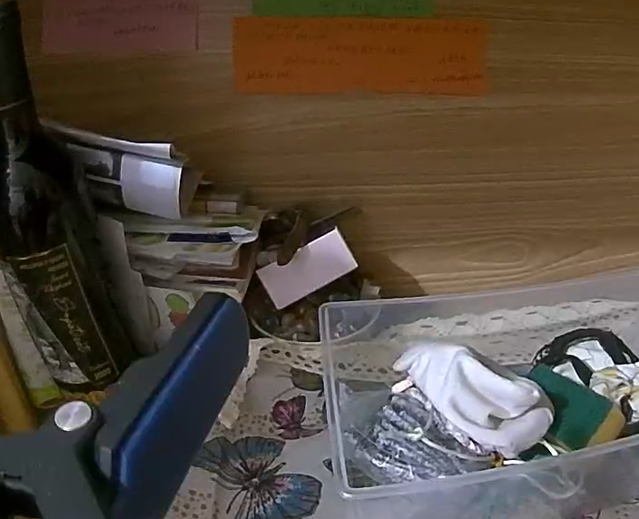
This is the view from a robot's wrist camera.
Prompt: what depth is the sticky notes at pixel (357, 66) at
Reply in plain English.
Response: Its depth is about 42.4 cm.

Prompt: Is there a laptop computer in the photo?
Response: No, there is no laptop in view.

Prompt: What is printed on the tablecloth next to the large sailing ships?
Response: No ships; it has butterflies

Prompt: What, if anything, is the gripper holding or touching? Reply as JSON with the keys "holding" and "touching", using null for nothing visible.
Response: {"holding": null, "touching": null}

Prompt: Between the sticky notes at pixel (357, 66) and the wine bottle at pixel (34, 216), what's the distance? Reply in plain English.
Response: Looks like 27.2 cm.

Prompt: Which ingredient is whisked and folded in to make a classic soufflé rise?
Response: Egg whites

